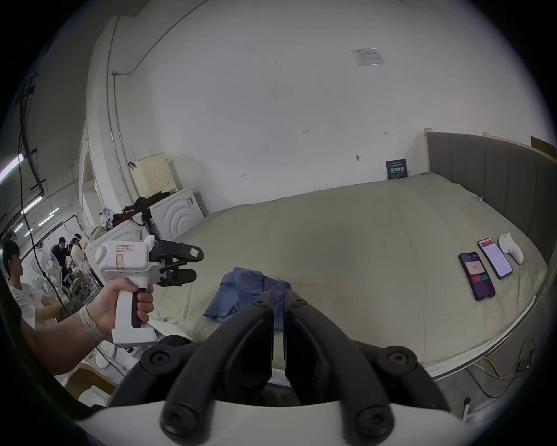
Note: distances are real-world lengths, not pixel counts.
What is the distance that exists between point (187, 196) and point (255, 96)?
114.3 cm

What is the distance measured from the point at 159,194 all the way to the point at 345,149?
1657 millimetres

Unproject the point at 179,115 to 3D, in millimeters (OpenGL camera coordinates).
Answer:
(-1077, 1163, -1319)

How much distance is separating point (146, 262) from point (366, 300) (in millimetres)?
473

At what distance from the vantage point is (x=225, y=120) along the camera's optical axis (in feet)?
4.08

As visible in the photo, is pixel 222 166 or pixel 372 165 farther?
pixel 222 166

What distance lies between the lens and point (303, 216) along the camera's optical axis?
2.802 feet

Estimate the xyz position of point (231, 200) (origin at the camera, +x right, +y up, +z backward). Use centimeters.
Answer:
(-48.3, 23.2, -162.5)

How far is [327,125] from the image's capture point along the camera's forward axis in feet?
3.46

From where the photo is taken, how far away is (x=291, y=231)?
739mm

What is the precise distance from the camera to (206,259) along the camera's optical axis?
725mm

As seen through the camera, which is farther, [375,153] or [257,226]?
[375,153]

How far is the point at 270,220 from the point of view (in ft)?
3.08

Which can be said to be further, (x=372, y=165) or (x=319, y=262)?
(x=372, y=165)

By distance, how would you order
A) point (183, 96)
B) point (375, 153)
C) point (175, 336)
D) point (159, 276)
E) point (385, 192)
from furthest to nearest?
point (183, 96) > point (375, 153) > point (385, 192) > point (175, 336) > point (159, 276)

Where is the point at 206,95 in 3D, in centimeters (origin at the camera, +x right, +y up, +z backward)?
(-68.6, 121.3, -115.5)

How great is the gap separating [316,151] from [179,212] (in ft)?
4.38

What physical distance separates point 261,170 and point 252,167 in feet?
0.31

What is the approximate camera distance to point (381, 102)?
33.04 inches

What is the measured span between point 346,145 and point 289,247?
94.6 centimetres

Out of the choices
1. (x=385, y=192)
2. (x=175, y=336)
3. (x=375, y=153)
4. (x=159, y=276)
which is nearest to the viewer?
(x=159, y=276)

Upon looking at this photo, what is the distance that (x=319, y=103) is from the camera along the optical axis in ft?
3.26

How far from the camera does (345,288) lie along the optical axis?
1.235 feet
